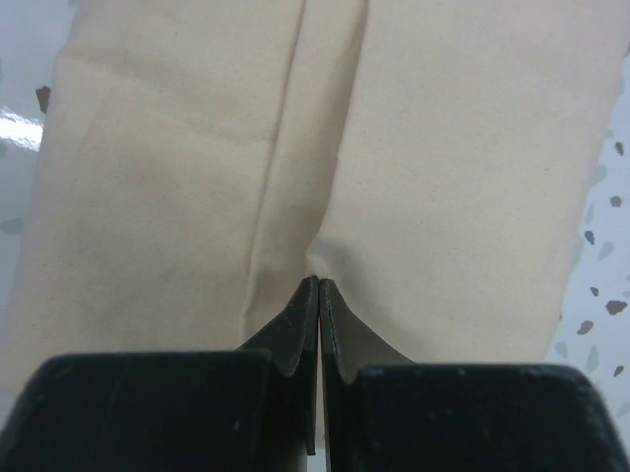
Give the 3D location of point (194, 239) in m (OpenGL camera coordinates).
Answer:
(-0.057, 0.001, -0.171)

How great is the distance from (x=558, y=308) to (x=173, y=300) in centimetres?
20.4

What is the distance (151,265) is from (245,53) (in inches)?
3.99

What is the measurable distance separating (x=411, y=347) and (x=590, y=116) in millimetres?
157

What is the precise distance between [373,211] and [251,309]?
0.239 feet

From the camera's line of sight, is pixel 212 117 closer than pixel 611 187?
Yes

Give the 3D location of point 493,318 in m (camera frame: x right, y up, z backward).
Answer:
(0.090, -0.040, -0.204)

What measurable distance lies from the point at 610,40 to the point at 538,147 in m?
0.069

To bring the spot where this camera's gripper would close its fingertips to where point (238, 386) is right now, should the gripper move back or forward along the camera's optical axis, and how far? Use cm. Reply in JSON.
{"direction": "back", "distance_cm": 11.7}

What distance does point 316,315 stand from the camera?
0.109m

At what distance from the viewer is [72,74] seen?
155mm

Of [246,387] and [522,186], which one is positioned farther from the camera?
[522,186]

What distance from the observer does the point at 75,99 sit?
156 millimetres

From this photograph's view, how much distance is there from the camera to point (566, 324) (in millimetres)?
251

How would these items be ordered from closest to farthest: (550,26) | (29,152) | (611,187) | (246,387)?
(246,387), (29,152), (550,26), (611,187)

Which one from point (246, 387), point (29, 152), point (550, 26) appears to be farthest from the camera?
point (550, 26)

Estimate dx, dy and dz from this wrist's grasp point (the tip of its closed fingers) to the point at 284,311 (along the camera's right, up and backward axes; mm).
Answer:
(-9, -1, 43)

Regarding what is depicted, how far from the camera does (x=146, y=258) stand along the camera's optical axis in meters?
0.166

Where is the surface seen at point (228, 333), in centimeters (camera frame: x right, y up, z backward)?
(-4.3, -4.2, -17.8)

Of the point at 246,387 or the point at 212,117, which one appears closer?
the point at 246,387

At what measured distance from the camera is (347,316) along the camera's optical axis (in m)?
0.104

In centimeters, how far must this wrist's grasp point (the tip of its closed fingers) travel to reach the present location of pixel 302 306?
3.8

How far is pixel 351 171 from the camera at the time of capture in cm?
18.1

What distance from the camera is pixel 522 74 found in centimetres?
19.3

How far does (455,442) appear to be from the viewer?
29 mm

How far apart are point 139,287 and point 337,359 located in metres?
0.124

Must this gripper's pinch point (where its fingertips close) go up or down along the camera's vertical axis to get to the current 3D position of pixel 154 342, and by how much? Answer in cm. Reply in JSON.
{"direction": "down", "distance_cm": 2.7}
